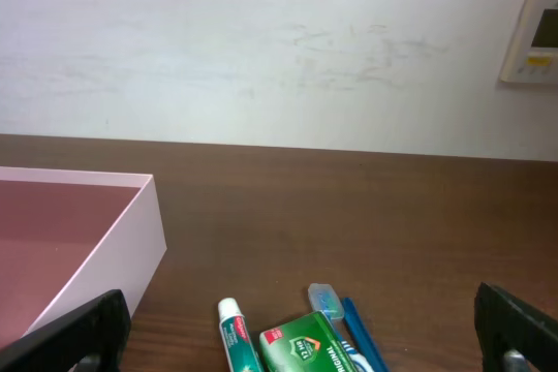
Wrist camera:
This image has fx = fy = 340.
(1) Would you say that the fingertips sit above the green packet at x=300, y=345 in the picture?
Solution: yes
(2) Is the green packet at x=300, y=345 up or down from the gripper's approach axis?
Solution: down
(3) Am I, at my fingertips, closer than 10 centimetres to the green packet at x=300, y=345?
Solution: no
